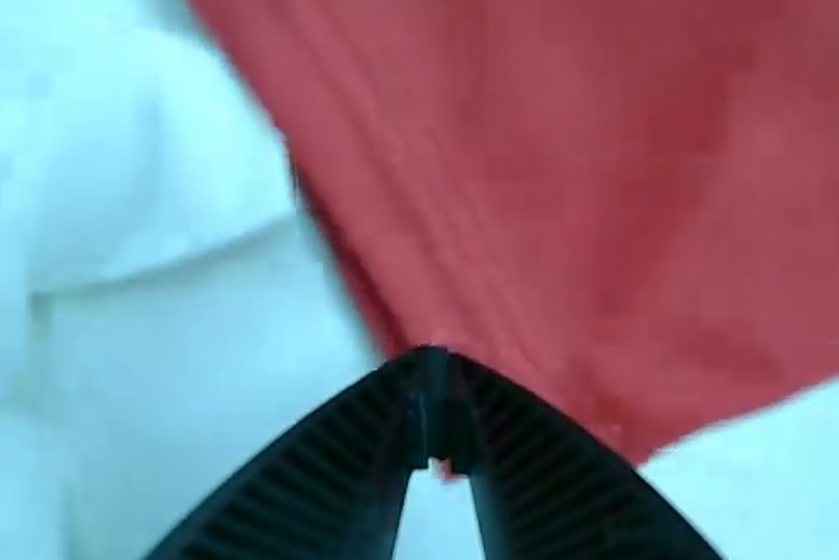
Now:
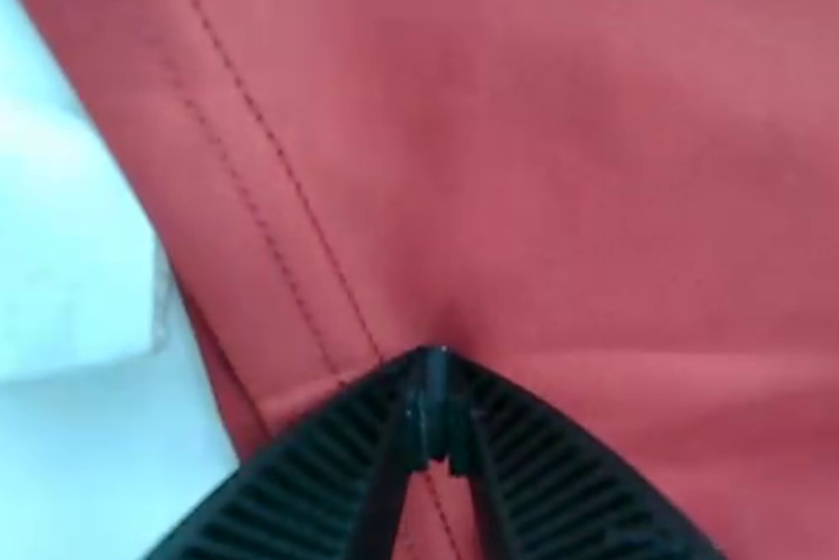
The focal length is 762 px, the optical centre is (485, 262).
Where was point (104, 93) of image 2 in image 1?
[229, 29]
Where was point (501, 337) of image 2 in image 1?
[556, 171]
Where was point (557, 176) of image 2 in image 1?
[577, 32]
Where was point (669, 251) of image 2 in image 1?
[675, 74]
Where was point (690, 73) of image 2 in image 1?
out of view
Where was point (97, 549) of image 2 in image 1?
[279, 394]
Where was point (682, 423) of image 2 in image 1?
[711, 215]
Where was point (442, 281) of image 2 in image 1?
[502, 133]
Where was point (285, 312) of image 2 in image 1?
[389, 176]
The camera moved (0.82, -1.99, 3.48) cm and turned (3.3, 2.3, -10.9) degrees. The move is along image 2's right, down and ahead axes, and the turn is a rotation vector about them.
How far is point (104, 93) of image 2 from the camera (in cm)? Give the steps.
In image 1: (229, 29)
Lens distortion: small
With the camera's turn undone = (229, 29) rotated by (-3.3, -2.3, 10.9) degrees = (244, 27)
Shift in x = 244 − 104 = 140 px
Pixels from centre = 244 − 485 = -241 px
Depth = (focal length × move right − pixels from centre × move ahead) ÷ shift = (762 × 0.82 − (-241) × 3.48) ÷ 140 = (624.84 − (-838.68)) ÷ 140 = 1463.52 ÷ 140 = 10.5 cm
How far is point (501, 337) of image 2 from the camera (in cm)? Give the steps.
In image 1: (556, 171)
Lens distortion: small
With the camera's turn undone = (556, 171) rotated by (-3.3, -2.3, 10.9) degrees = (537, 227)
Shift in y = 227 − 337 = -110 px
Pixels from centre = 227 − 262 = -35 px
Depth = (focal length × move down − pixels from centre × move ahead) ÷ shift = (762 × (-1.99) − (-35) × 3.48) ÷ (-110) = (-1516.38 − (-121.8)) ÷ (-110) = -1394.58 ÷ (-110) = 12.7 cm
